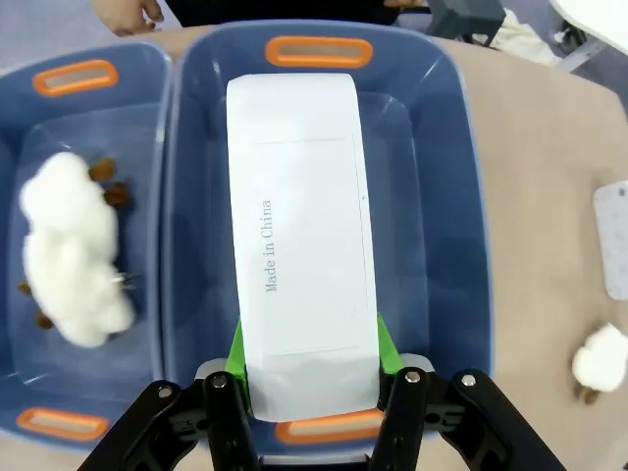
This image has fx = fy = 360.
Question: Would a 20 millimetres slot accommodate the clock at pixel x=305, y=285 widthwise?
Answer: No.

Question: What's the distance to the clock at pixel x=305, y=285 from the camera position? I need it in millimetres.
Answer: 120 millimetres.

